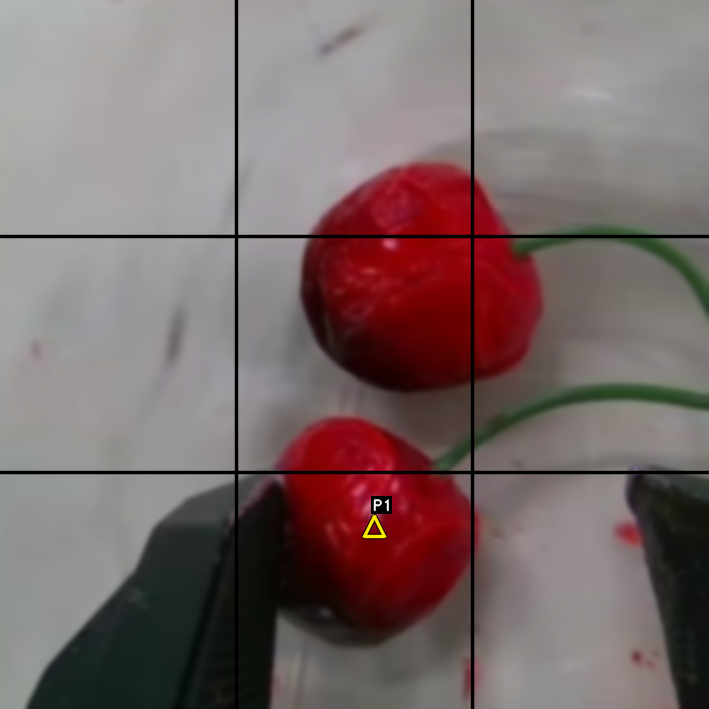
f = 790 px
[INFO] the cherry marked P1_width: 3cm
